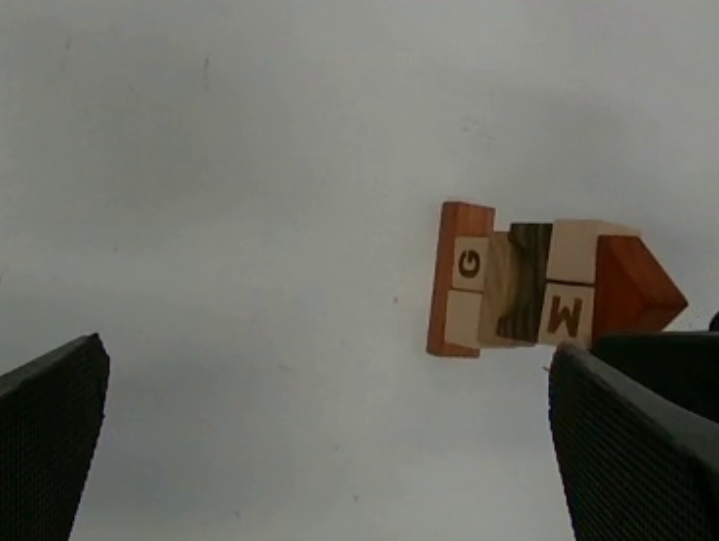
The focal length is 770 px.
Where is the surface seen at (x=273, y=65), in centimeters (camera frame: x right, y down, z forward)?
(-4.4, -10.4, 38.7)

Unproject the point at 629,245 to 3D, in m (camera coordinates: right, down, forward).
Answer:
(0.124, -0.011, 0.351)

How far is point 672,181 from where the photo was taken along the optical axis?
564mm

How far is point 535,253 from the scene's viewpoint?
38.2 centimetres

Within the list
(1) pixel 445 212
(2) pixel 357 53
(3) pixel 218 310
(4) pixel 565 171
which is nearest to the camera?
(3) pixel 218 310

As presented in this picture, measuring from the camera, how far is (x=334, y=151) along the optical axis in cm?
40.9

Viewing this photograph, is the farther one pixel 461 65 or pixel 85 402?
pixel 461 65

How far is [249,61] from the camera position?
0.380 metres

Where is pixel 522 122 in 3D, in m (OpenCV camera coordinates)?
(0.102, -0.093, 0.481)

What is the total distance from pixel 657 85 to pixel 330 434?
346 mm

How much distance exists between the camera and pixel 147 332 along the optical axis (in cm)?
36.0

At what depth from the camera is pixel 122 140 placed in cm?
34.9

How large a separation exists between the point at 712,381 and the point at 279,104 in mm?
243

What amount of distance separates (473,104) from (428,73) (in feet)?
0.122

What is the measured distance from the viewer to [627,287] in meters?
0.342

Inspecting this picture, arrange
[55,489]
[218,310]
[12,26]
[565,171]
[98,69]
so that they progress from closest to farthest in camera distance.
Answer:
[55,489]
[12,26]
[98,69]
[218,310]
[565,171]

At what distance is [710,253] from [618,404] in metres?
0.540

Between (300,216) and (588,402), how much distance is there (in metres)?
0.289

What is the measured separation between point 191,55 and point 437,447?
0.261 m

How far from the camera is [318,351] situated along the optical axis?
41.1 cm

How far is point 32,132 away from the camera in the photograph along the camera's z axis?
1.074ft

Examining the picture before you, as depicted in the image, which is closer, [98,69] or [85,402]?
[85,402]

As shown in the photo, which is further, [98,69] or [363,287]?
[363,287]
